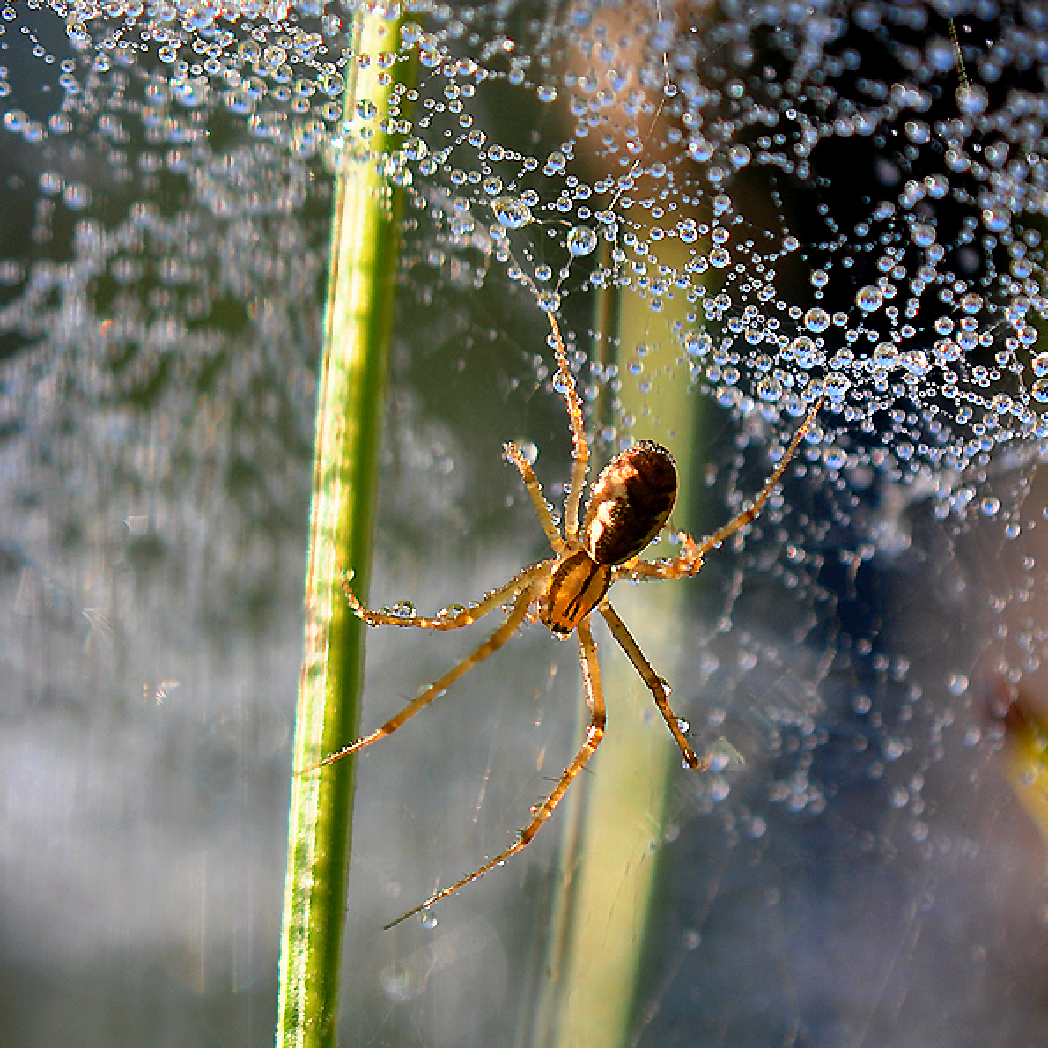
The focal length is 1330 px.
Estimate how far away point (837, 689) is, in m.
0.04
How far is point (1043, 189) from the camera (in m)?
0.03
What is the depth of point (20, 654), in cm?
4.1
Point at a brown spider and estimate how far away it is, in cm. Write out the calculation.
Position in the image: (576, 587)
Edge pixels: (391, 925), (819, 402)
Apparent size = sqrt((819 - 391)^2 + (925 - 402)^2) = 676 px
Actual size: about 1.8 cm
Distance from the camera = focal length * actual size / apparent size = 1330 * 1.8 / 676 = 3.5 cm
